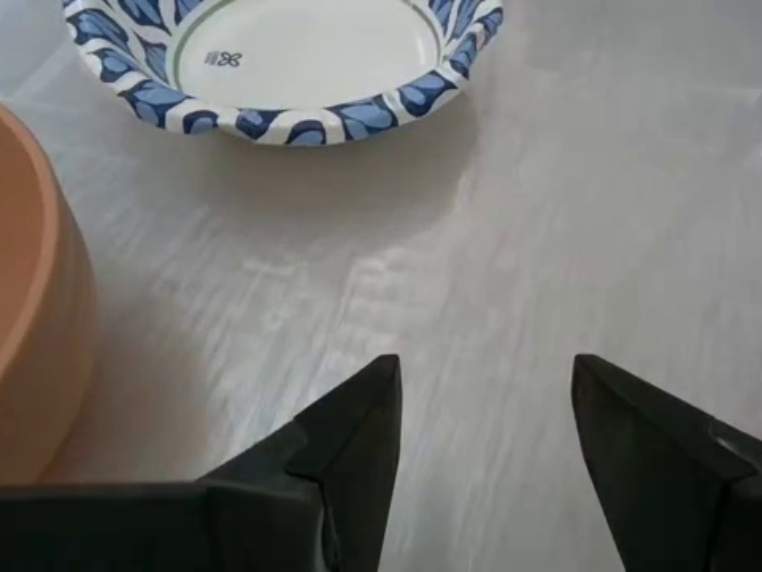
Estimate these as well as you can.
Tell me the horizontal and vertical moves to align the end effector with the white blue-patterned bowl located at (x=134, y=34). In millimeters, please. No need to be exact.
158 mm left and 88 mm up, then it's aligned.
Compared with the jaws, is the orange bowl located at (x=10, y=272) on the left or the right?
It's left for the orange bowl located at (x=10, y=272).
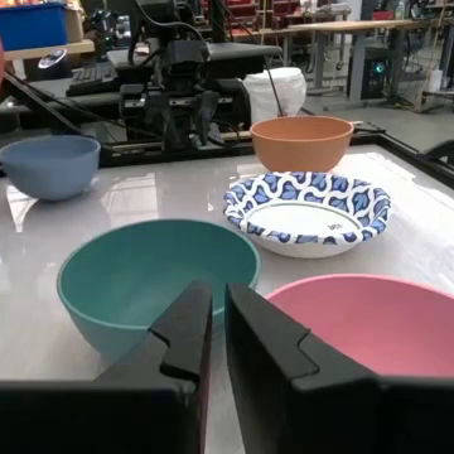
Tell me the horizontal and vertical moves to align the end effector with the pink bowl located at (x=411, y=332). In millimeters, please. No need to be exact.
154 mm right and 110 mm down, then it's aligned.
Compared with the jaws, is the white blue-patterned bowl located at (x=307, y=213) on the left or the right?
It's right for the white blue-patterned bowl located at (x=307, y=213).
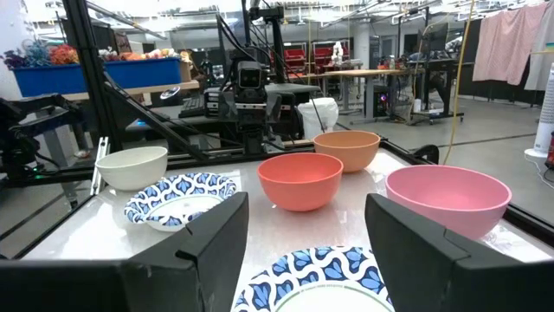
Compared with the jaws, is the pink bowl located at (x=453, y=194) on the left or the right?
It's right for the pink bowl located at (x=453, y=194).
